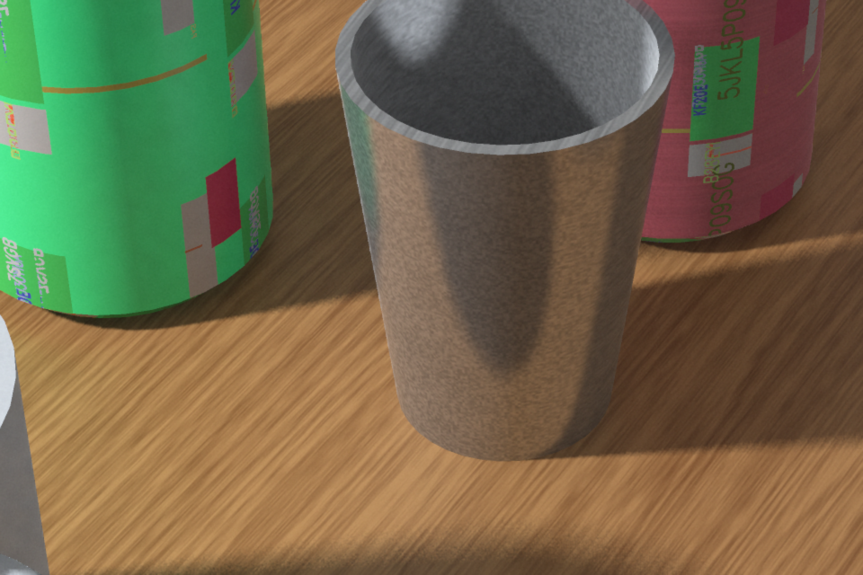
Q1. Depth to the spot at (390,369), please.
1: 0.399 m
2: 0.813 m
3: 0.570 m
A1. 3: 0.570 m

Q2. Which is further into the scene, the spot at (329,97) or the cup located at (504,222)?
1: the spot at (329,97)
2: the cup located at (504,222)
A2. 1: the spot at (329,97)

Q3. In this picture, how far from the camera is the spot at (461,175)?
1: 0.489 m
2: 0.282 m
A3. 1: 0.489 m

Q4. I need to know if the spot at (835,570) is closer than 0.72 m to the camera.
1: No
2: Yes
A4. 2: Yes

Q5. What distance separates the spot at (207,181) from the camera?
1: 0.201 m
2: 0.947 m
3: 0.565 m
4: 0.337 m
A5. 3: 0.565 m

